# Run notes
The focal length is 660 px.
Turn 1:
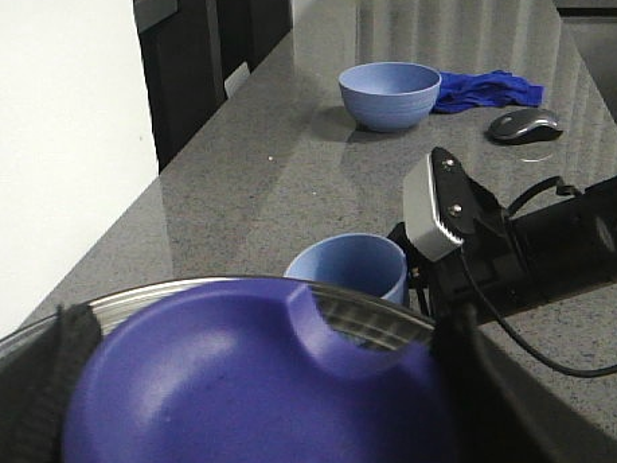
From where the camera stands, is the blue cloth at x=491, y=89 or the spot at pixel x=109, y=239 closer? spot at pixel x=109, y=239
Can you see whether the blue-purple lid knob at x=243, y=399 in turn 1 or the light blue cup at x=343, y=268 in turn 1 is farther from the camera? light blue cup
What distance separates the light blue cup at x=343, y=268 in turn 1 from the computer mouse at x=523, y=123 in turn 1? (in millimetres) 500
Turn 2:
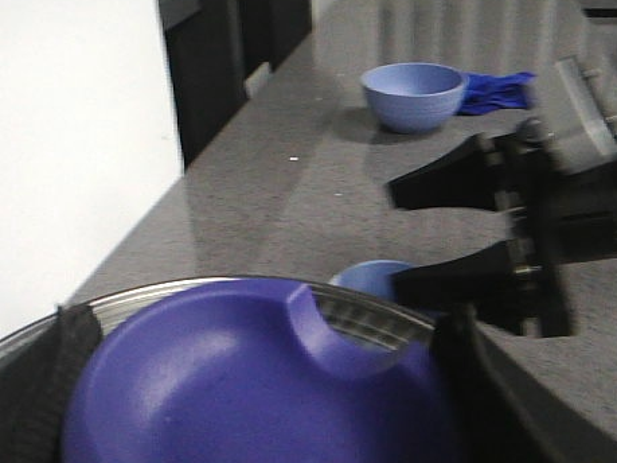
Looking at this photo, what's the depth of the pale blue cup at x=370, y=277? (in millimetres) 473
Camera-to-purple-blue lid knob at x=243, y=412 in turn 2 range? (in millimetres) 94
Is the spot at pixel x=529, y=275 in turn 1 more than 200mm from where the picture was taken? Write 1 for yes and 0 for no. 1
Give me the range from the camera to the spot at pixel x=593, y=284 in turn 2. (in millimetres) 636
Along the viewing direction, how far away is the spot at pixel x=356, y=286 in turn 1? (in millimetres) 493
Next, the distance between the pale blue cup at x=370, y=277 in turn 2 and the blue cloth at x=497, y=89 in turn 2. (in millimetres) 631
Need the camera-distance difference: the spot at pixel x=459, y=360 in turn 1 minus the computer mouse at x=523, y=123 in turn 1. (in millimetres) -790
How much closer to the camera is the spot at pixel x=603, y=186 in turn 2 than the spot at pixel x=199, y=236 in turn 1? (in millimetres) 340
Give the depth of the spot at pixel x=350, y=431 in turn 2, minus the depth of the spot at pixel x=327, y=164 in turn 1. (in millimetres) -763
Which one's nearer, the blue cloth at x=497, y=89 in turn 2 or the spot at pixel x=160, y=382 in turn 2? spot at pixel x=160, y=382 in turn 2
